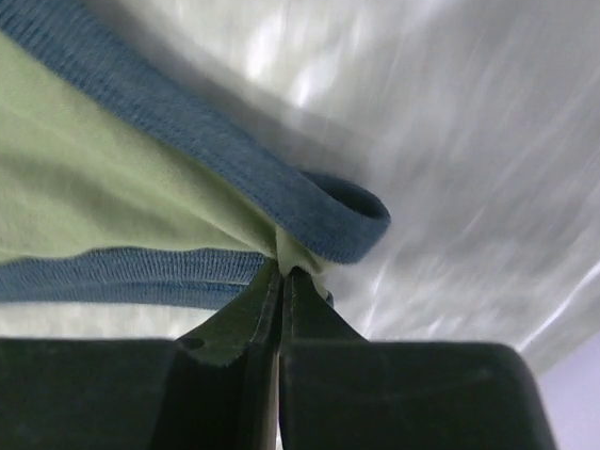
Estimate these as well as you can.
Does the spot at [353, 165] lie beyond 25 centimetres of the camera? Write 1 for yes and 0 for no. 0
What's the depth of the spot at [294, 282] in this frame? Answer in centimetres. 11.5 centimetres
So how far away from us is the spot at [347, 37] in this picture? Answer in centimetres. 10.3 centimetres
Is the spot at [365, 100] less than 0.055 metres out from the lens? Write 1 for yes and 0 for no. 0
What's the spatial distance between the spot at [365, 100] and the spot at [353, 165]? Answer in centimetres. 2.1 centimetres
